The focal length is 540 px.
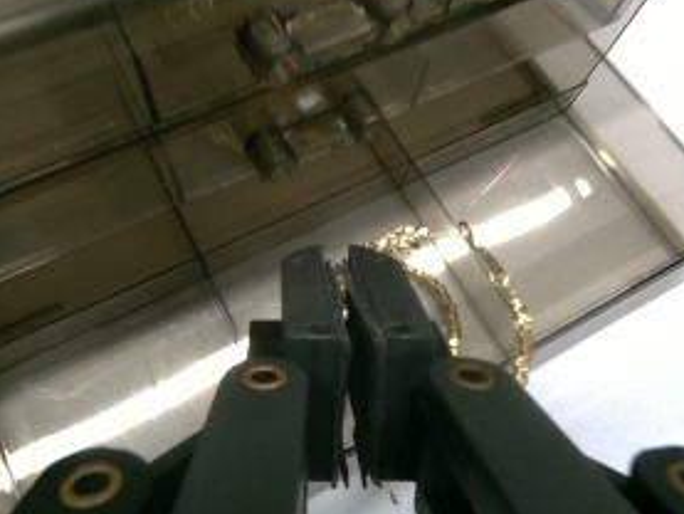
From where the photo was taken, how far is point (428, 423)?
7.4 centimetres

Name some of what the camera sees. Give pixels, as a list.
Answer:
- gold chain [450,295]

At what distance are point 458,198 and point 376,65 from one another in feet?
0.244

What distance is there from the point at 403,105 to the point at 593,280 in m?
0.089

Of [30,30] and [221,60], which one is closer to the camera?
[30,30]

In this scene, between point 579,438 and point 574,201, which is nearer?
point 579,438

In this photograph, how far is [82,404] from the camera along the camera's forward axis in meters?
0.149

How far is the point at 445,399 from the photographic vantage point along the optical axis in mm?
70

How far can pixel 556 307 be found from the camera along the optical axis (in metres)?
0.181

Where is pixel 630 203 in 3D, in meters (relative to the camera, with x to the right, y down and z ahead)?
(0.100, -0.019, 0.200)

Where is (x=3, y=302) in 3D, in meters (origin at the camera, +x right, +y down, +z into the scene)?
(-0.105, 0.014, 0.155)

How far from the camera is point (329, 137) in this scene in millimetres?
133

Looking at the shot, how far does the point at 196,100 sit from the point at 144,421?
0.095m

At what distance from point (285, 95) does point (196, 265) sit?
69mm

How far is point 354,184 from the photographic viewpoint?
0.599ft

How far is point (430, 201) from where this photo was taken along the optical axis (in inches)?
7.41

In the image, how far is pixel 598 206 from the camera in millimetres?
198
